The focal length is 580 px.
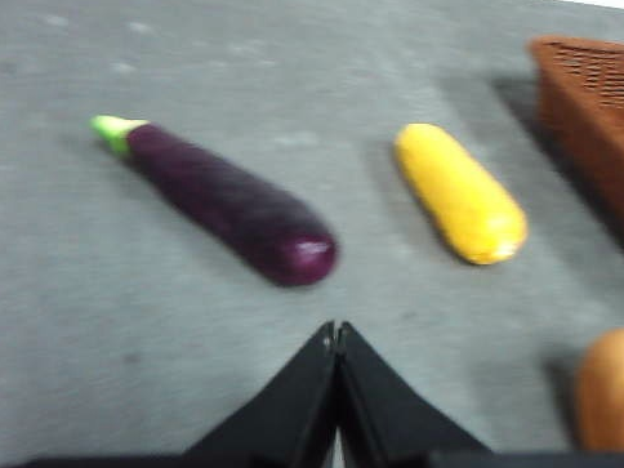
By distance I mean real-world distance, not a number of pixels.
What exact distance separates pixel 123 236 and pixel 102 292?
0.040m

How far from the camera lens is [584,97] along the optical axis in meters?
0.461

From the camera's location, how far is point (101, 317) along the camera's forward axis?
281 mm

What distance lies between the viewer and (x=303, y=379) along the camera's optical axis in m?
0.102

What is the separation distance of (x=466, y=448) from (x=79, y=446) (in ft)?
0.658

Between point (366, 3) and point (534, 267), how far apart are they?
39.1cm

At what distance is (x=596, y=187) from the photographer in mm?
465

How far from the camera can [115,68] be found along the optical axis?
43.6 cm

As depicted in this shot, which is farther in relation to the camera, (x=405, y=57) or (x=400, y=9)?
(x=400, y=9)

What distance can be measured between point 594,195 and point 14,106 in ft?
1.383

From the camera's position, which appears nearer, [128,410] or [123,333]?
[128,410]

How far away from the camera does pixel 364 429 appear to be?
8.8 centimetres

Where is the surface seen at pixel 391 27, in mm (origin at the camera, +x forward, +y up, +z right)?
(608, 216, 83)

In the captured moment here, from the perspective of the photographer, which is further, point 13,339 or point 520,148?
point 520,148

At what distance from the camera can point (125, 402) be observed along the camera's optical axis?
25.4 cm

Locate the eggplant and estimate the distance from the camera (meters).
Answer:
(230,203), 0.321 meters

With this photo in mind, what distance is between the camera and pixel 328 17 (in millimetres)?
591

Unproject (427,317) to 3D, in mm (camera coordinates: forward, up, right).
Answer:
(326, -47, 65)
